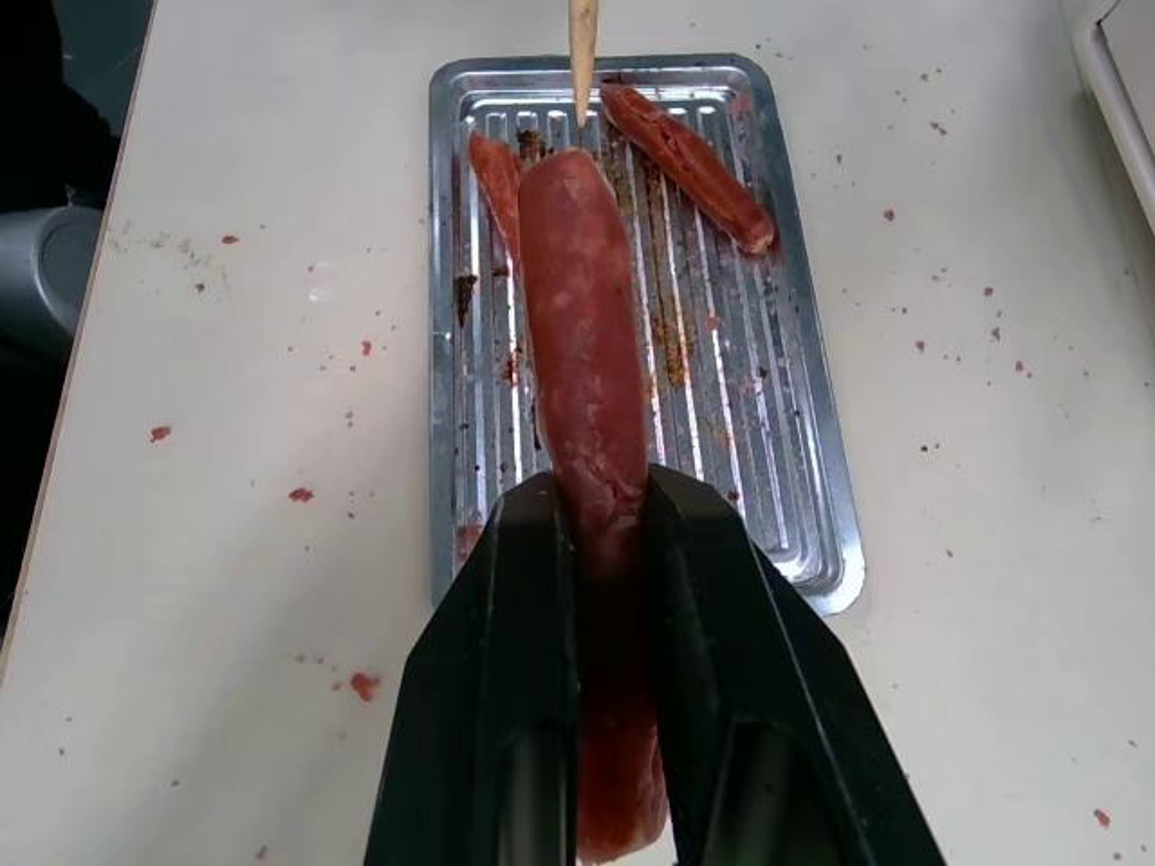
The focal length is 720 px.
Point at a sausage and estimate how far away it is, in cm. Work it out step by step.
Location: (679, 152)
Endpoints: (609, 85), (771, 241)
Apparent size = sqrt((771 - 609)^2 + (241 - 85)^2) = 225 px
Actual size ≈ 8.8 cm
Depth = focal length * actual size / apparent size = 720 * 8.8 / 225 = 28.2 cm
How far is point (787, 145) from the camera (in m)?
0.289
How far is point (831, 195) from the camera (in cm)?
28.1
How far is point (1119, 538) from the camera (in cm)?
23.9
